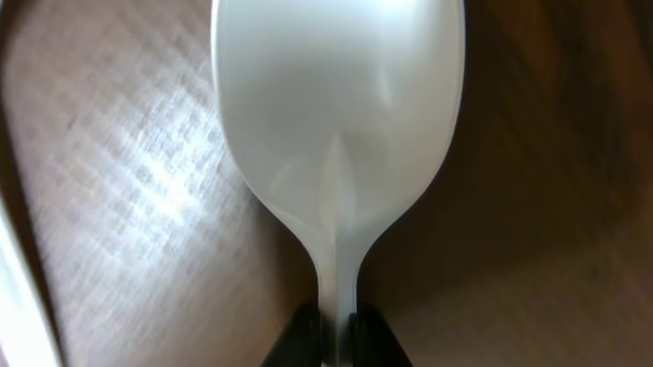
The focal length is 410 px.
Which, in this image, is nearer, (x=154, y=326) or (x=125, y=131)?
(x=125, y=131)

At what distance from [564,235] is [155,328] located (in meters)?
0.10

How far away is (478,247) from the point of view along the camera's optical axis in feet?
0.29

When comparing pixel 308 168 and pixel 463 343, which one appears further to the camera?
pixel 463 343

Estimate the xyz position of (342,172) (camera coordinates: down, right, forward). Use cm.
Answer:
(-0.2, 0.3, 8.0)

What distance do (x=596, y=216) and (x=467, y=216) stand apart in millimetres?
28

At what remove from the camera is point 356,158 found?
0.08 meters

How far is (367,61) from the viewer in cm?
7.1

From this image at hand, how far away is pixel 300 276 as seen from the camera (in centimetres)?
9.4

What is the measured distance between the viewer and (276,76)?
73mm

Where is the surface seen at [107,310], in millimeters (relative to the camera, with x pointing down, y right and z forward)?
(31, -53, 100)

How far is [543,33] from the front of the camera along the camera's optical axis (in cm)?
6.9

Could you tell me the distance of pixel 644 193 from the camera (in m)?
0.08

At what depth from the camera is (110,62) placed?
73 mm

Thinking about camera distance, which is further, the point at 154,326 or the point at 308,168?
the point at 154,326

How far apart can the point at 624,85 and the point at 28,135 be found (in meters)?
0.11

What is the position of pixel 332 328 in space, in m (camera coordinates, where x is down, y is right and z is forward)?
(0.034, 0.001, 0.096)

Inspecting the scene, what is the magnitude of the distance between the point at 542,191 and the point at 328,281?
1.93 inches

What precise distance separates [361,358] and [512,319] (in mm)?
52

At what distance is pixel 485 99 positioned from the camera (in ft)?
0.24

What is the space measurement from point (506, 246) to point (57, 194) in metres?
0.10
